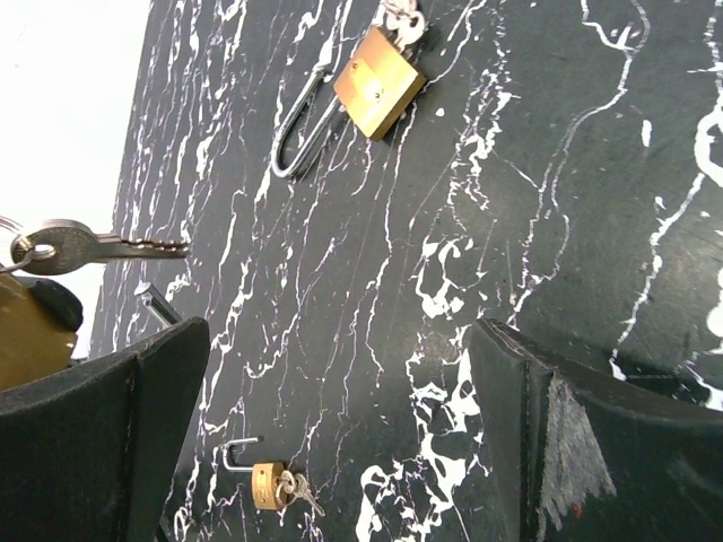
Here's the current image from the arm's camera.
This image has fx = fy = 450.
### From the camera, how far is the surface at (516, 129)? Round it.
~0.21 meters

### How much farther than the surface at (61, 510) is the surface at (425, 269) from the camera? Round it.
~0.17 meters

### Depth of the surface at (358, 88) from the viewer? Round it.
~0.26 meters

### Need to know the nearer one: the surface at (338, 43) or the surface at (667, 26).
the surface at (667, 26)

